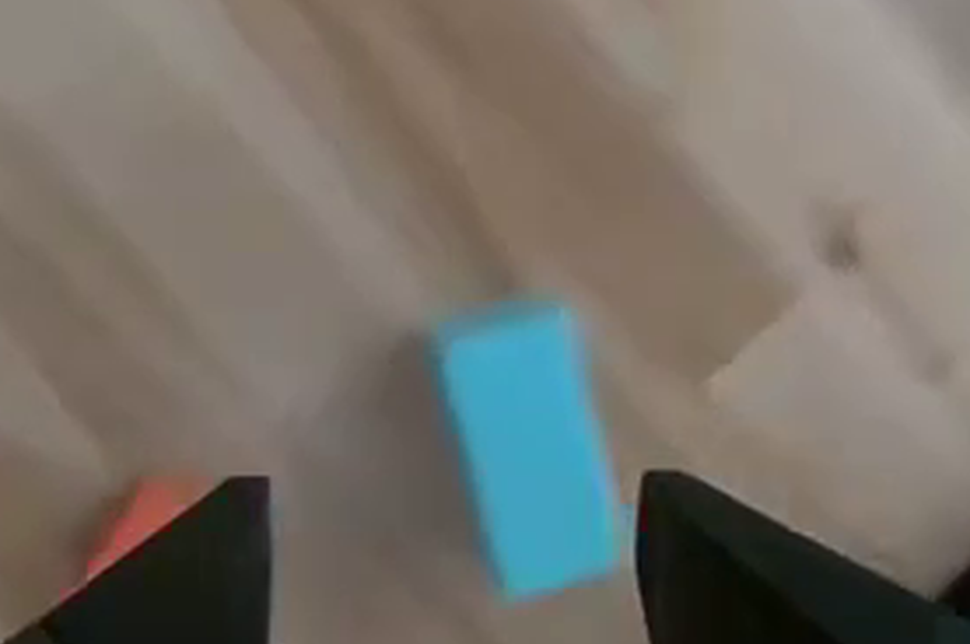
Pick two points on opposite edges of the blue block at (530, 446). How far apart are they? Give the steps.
Actual size ~ 3.1 cm
Opposite edges: (464, 463), (600, 429)
Size in pixels = sqrt((600 - 464)**2 + (463 - 429)**2) = 140 px
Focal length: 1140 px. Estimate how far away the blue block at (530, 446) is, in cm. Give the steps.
Depth = focal length * actual size / size in pixels = 1140 * 3.1 / 140 = 25.2 cm
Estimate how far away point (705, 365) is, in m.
0.283
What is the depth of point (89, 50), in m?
0.257
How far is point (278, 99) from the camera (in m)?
0.263
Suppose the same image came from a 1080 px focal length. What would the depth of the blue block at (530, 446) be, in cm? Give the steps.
Depth = focal length * actual size / size in pixels = 1080 * 3.1 / 140 = 23.9 cm
